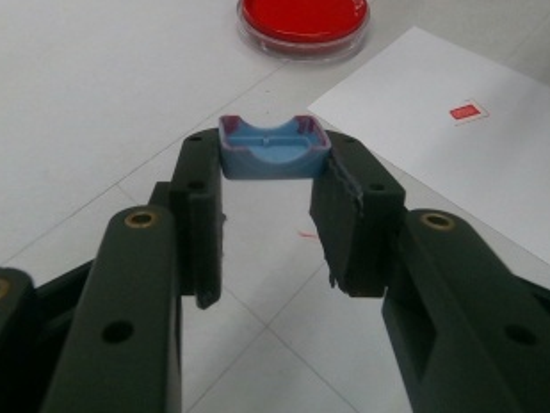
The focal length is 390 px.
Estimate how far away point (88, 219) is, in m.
0.165
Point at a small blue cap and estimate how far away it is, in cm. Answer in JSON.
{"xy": [275, 146], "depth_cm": 8.2}
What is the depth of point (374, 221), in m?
0.068
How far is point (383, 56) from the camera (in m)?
0.226
